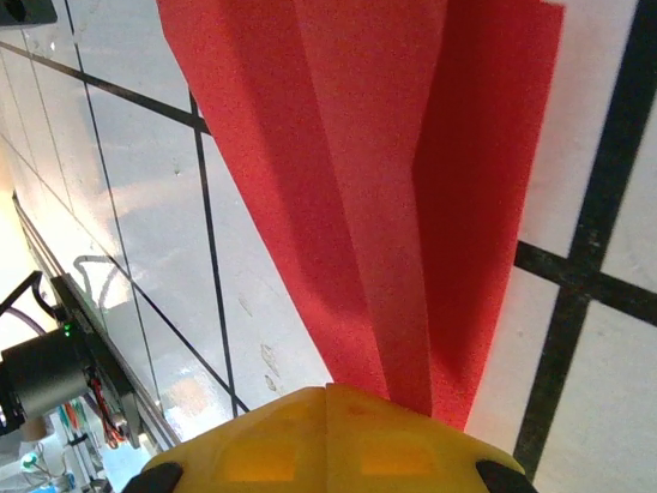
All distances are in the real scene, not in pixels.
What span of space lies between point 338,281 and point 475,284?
0.098 feet

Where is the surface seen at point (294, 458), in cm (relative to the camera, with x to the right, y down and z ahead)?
(-0.5, 3.0, 6.6)

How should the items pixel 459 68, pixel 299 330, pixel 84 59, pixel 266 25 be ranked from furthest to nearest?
1. pixel 84 59
2. pixel 299 330
3. pixel 266 25
4. pixel 459 68

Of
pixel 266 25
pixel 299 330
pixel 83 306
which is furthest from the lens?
pixel 83 306

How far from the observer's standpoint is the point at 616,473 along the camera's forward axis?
2.51 inches

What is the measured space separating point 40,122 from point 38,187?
118 millimetres

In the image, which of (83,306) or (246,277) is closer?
(246,277)

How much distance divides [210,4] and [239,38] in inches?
0.43

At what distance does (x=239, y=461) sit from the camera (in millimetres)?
70

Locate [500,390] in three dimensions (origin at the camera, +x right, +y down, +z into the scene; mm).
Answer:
(27, 22, 74)

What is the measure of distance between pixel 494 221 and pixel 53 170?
1.077 feet

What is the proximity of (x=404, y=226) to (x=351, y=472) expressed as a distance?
0.115 feet

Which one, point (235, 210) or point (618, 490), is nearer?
point (618, 490)

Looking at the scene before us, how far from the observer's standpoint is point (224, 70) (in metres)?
0.095

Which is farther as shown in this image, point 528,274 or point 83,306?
point 83,306

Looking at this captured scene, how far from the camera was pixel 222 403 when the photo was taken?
0.612 ft

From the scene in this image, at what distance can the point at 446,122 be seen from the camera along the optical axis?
62mm

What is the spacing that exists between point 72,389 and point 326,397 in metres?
0.382

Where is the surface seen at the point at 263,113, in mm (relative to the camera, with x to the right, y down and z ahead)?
(-13, -26, 90)

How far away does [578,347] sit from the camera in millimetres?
62

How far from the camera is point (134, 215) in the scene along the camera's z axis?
196 millimetres

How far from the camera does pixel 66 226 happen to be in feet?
1.117

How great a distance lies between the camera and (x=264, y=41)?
0.270ft
